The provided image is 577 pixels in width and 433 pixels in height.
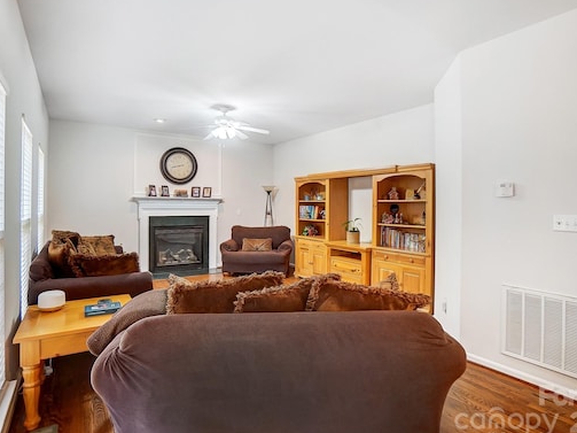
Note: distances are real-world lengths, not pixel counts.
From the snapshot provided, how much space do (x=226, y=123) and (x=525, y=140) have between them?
332 centimetres

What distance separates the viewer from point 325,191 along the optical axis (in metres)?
5.57

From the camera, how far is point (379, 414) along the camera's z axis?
1.34 m

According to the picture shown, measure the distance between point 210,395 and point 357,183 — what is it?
15.2ft

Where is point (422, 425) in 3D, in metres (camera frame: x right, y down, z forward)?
(0.55, 0.85, 1.40)

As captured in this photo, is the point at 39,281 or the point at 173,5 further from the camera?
the point at 39,281

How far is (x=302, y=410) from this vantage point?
4.20 feet

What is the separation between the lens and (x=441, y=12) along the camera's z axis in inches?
89.0

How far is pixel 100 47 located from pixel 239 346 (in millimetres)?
2778

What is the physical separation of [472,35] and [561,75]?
0.69 meters

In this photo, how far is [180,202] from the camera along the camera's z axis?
6.21m

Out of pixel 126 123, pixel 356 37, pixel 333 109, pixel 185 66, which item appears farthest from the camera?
pixel 126 123

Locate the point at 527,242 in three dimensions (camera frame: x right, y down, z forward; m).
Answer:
(1.76, 0.19, 2.49)

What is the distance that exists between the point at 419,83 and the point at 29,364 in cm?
395

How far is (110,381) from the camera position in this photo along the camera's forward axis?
45.8 inches

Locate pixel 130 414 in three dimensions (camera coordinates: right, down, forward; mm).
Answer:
(-552, 688, 1202)

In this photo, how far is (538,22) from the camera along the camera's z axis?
238 cm

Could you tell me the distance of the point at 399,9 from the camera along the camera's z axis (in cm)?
224

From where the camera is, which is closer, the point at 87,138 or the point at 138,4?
the point at 138,4

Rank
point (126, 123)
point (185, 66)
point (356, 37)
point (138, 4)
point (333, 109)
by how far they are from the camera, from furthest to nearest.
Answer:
point (126, 123) > point (333, 109) > point (185, 66) > point (356, 37) > point (138, 4)

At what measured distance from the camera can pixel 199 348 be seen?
119 cm

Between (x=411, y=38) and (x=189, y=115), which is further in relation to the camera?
(x=189, y=115)

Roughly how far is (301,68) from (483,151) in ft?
5.80
